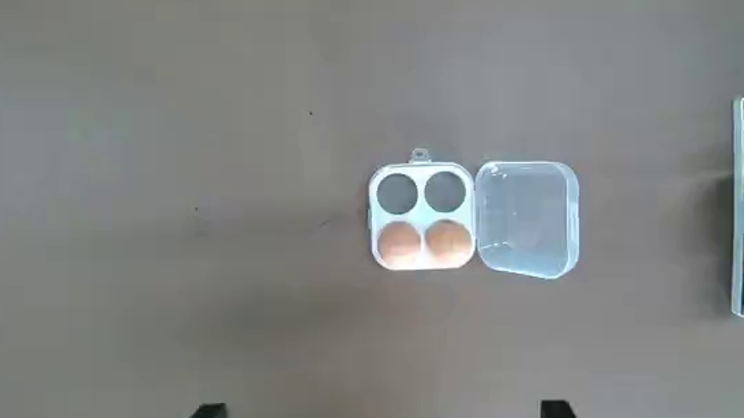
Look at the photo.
How far is it, along the gripper's heading, from the fingertips to the egg at (448, 238)? Round it.
~35 cm.
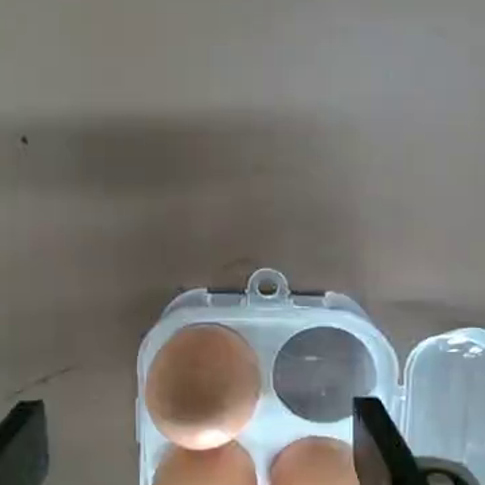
How far is it, along the gripper's heading, from the fingertips to the egg at (202, 386)? Round it.
~3 cm.
